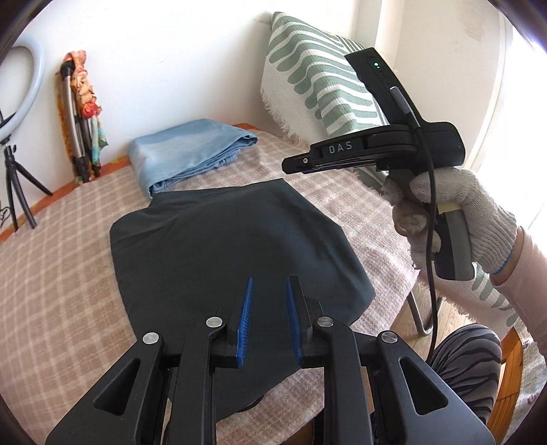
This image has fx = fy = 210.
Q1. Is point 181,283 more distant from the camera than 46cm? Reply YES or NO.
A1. NO

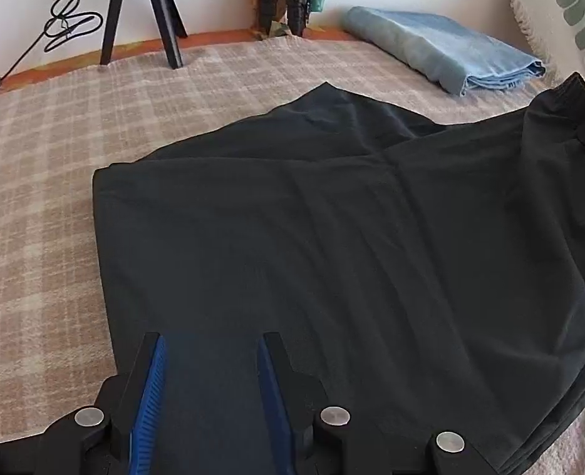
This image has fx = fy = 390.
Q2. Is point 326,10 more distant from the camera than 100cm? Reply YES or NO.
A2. NO

